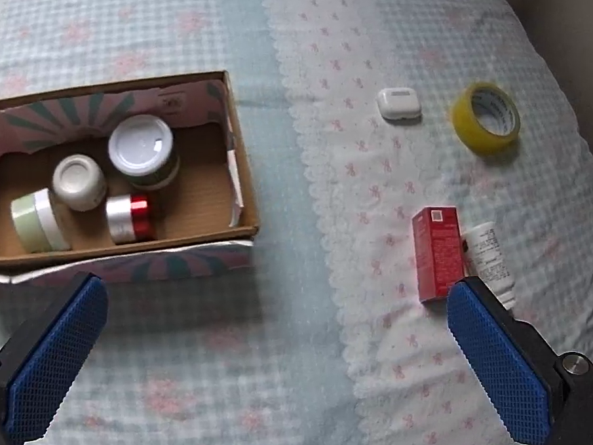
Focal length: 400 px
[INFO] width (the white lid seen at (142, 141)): 6.8 centimeters
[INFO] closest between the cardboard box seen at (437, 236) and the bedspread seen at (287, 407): the bedspread
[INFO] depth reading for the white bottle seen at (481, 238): 41.1 centimeters
